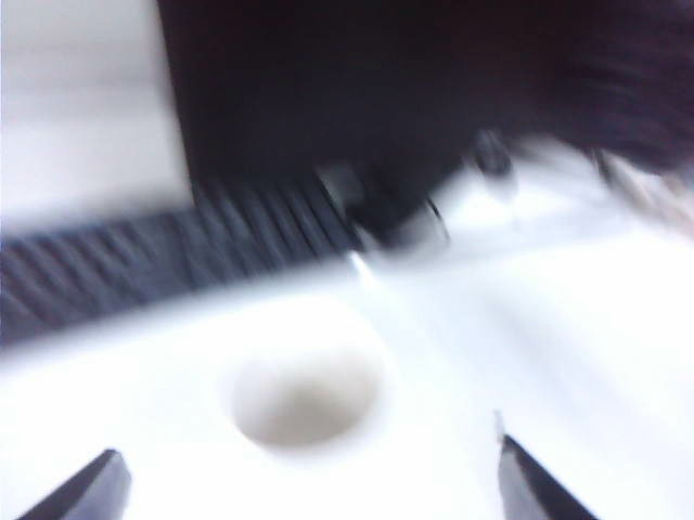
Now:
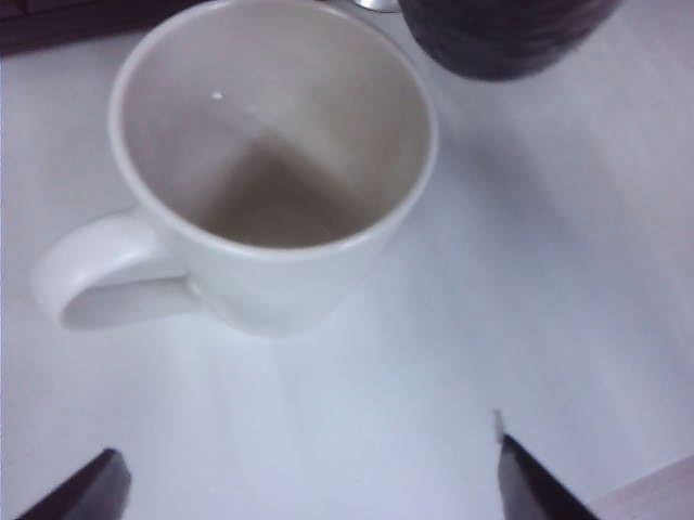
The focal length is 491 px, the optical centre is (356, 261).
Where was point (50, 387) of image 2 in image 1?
out of view
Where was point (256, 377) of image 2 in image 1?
out of view
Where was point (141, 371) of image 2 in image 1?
out of view
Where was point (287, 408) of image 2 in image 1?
out of view
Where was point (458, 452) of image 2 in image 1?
out of view
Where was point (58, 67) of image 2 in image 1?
[141, 327]
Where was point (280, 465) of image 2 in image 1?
out of view
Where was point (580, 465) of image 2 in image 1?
out of view
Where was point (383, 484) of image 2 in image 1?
out of view
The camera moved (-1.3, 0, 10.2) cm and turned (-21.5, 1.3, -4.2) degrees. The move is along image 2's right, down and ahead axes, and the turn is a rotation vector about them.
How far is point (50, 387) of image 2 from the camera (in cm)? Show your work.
Same point in image 1: out of view, so can't triangulate
Depth ≈ 20.8 cm
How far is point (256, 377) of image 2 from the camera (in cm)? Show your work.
Same point in image 1: out of view, so can't triangulate
Depth ≈ 22.3 cm
